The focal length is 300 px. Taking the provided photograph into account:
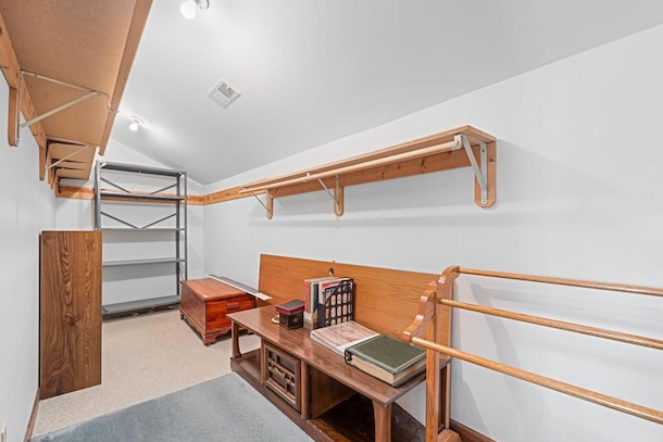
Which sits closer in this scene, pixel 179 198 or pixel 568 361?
pixel 568 361

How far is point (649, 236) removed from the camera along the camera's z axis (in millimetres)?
1078

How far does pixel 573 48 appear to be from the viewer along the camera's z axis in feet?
4.03

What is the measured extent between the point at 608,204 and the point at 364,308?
1371 millimetres

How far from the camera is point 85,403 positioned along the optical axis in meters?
1.96

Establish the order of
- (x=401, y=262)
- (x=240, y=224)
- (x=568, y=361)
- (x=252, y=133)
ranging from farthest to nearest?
(x=240, y=224), (x=252, y=133), (x=401, y=262), (x=568, y=361)

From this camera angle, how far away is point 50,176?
9.71ft

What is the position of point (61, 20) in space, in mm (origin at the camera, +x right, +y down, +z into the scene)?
(-863, -642, 964)

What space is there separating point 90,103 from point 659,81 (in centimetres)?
251

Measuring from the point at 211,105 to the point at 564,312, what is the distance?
278 cm

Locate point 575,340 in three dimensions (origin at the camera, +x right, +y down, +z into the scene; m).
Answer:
(1.02, 0.50, 1.24)

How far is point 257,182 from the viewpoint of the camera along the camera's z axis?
2.71m

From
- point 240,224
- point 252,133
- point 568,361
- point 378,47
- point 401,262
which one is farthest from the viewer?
point 240,224

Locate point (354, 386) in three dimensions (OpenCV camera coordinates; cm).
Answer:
(10, 74, 133)

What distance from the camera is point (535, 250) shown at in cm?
134

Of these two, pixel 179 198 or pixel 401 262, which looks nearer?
pixel 401 262

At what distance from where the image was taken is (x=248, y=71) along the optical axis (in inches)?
80.7

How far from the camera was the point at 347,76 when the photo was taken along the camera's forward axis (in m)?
1.77

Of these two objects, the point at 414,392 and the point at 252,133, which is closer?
the point at 414,392

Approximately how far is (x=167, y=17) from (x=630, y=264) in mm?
2639

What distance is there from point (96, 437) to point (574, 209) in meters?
2.65

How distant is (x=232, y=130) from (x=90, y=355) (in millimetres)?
2126

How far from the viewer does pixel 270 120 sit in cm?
247
